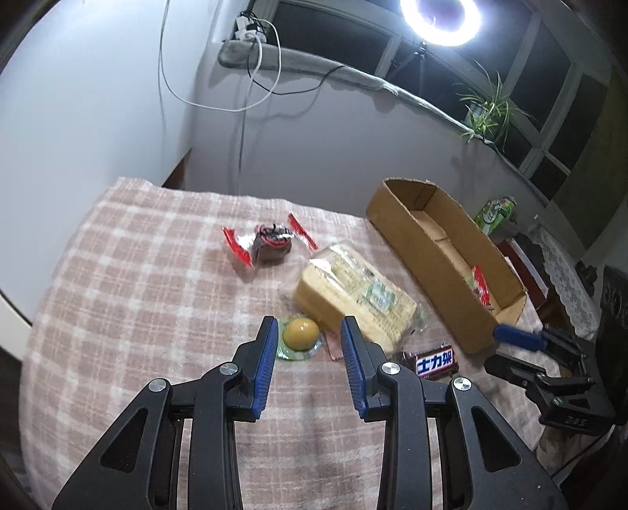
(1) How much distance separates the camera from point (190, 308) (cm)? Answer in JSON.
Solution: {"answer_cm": 17.9}
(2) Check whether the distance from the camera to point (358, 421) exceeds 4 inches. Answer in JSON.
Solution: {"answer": true}
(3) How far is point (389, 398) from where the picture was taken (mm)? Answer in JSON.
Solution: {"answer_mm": 64}
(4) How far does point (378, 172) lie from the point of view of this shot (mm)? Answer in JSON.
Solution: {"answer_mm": 693}
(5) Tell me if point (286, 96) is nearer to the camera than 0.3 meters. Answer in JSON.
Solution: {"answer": false}
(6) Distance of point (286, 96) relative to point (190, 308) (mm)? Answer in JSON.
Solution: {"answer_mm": 563}
